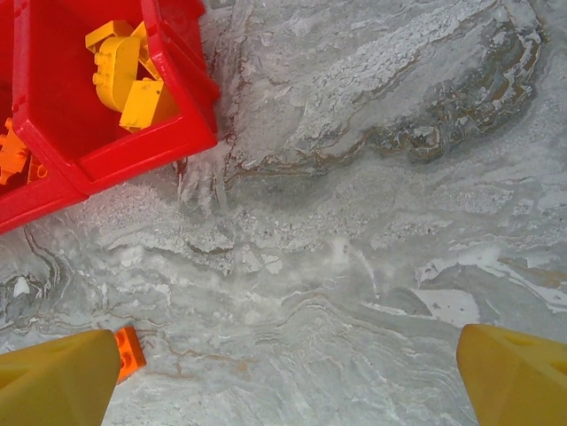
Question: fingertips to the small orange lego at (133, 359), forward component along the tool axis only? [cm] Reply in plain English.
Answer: Measured along the approach axis, the fingertips are short of the small orange lego at (133, 359) by 11.0 cm.

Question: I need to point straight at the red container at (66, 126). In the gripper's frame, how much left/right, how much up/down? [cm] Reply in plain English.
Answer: In the end effector's frame, pointing the fingers straight at the red container at (66, 126) calls for a shift of 16.6 cm to the left and 2.1 cm up.

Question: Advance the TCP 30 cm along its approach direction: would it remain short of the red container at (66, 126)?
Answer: no

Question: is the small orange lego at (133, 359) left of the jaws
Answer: yes

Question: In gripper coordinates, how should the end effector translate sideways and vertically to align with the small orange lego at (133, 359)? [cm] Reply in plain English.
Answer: In the end effector's frame, pointing the fingers straight at the small orange lego at (133, 359) calls for a shift of 11.0 cm to the left and 12.9 cm down.

